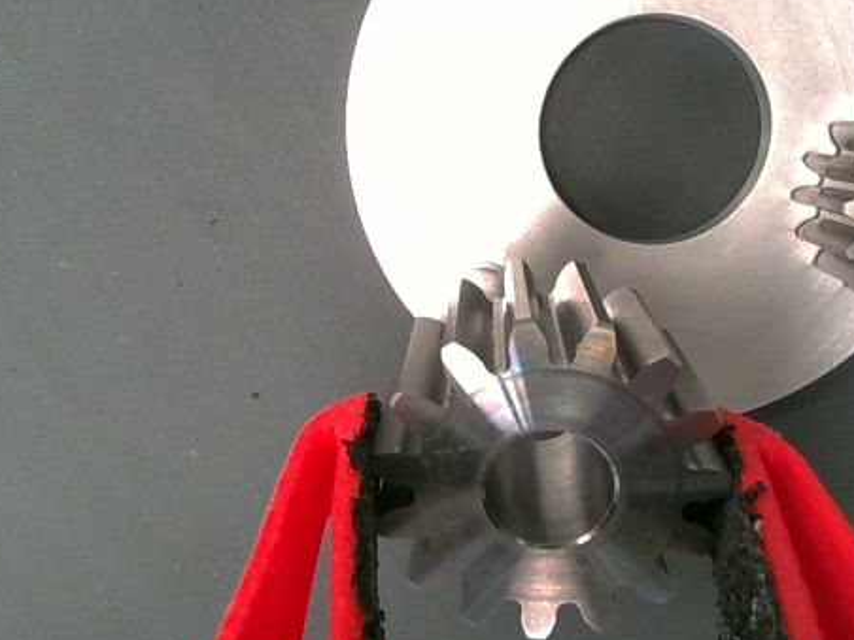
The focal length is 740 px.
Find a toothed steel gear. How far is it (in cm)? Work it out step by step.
Location: (550, 459)
Endpoints: (394, 404), (716, 500)
Span in pixels = sqrt((716 - 394)**2 + (500 - 404)**2) = 336 px
Physical span ~ 3.8 cm
Distance from the camera = focal length * physical span / span in pixels = 740 * 3.8 / 336 = 8.4 cm
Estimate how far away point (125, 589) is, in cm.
19.3
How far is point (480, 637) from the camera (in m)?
0.19
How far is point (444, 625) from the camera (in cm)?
18.9
